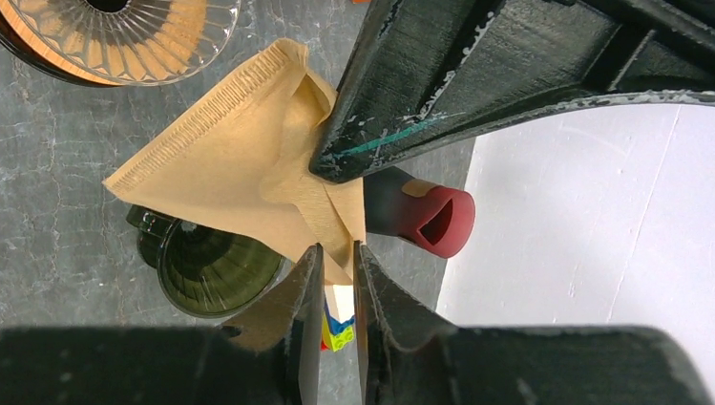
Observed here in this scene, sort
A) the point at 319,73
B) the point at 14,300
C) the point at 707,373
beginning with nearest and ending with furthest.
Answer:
the point at 14,300, the point at 319,73, the point at 707,373

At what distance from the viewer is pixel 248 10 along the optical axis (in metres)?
0.354

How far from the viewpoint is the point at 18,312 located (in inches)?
11.61

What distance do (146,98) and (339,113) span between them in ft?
0.859

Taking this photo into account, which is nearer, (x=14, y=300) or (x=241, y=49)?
(x=14, y=300)

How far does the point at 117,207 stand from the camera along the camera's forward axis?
1.060 ft

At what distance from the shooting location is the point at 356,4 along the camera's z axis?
0.429 meters

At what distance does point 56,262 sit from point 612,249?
61.1cm

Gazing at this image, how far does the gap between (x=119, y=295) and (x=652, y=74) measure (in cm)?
38.0

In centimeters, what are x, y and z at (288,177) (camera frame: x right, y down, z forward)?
(-2.3, -0.8, 13.6)

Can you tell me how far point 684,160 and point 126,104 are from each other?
0.591m

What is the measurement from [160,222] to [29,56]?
4.78 inches

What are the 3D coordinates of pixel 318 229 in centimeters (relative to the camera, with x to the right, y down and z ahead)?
(-1.4, 0.9, 14.2)

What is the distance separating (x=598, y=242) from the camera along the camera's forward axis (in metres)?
0.558

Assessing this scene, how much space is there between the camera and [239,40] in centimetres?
35.5

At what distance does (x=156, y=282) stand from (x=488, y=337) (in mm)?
383

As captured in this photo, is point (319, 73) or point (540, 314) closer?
point (319, 73)

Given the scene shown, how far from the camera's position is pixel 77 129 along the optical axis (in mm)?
291

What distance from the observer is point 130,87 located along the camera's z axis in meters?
0.308

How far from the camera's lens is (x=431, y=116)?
120 millimetres

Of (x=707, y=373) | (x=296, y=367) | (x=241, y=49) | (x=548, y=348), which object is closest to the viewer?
(x=548, y=348)

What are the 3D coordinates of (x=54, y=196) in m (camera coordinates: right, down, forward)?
(-0.222, -0.005, 0.292)

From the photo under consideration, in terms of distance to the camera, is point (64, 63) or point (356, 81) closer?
point (356, 81)
